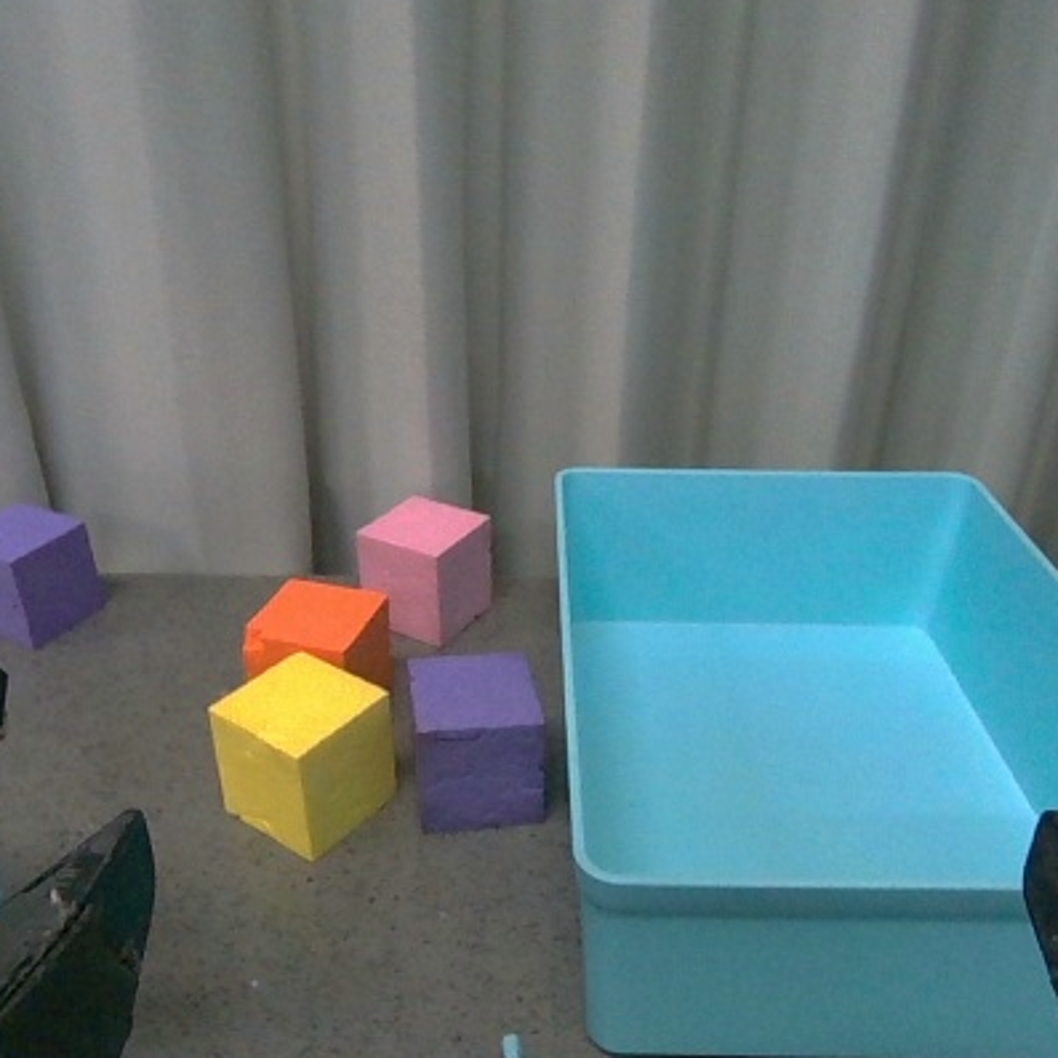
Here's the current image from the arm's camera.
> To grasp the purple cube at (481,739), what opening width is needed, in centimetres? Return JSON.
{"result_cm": 6}
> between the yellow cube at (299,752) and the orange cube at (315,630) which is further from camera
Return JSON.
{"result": "orange cube"}
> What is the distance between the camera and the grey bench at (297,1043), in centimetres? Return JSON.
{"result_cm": 40}
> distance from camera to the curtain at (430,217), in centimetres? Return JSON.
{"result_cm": 61}
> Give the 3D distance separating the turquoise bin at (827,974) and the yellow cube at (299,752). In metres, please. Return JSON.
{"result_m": 0.23}
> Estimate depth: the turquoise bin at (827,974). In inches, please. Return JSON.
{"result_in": 14}
